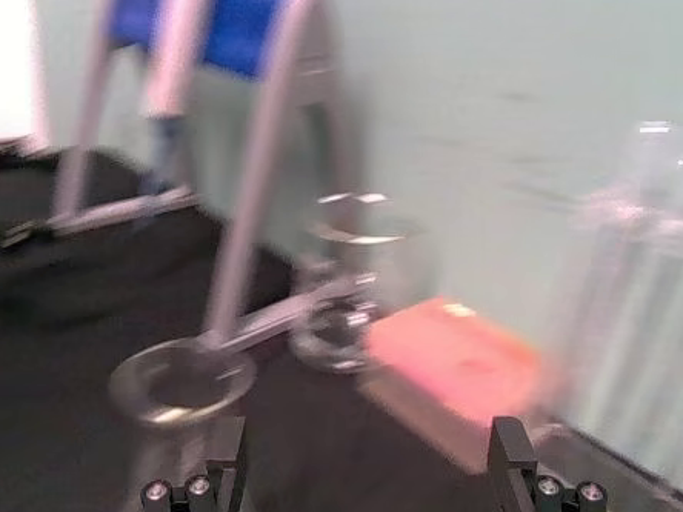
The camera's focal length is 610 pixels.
The depth of pixel 539,442 is 41.8 cm.
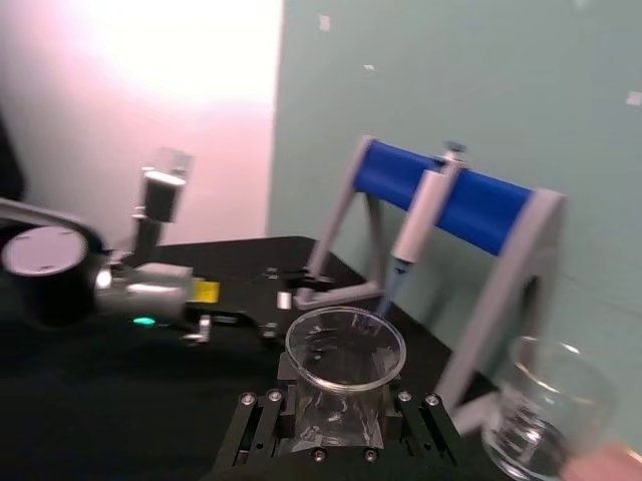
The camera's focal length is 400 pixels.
The depth of pixel 501,466 is 39.2 cm.
